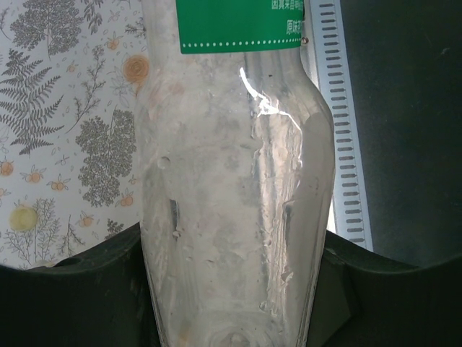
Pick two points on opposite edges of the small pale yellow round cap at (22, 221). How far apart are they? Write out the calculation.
Physical size ≈ 3.4 cm
Endpoints: (20, 232), (26, 206)
Size in the image = √((26 - 20)² + (232 - 206)²) = 27 px
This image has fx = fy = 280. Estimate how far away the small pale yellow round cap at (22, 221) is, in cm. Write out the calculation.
Distance from the camera = focal length × physical size / size in the image = 280 × 3.4 / 27 = 35.3 cm
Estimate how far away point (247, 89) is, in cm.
6.2
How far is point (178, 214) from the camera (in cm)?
7.0
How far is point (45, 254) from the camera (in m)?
0.36
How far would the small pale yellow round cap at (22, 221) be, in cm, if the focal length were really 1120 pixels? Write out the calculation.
Distance from the camera = focal length × physical size / size in the image = 1120 × 3.4 / 27 = 141.0 cm
